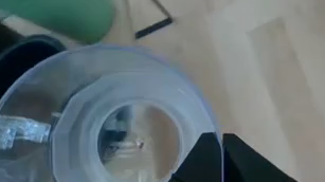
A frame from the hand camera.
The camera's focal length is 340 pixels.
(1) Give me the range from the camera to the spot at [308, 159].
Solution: 0.369m
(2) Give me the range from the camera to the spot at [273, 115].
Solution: 0.402m
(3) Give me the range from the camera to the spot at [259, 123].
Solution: 0.407m
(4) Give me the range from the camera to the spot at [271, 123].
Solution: 0.400m
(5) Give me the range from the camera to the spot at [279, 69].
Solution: 0.415m
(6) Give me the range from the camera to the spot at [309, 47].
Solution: 0.406m
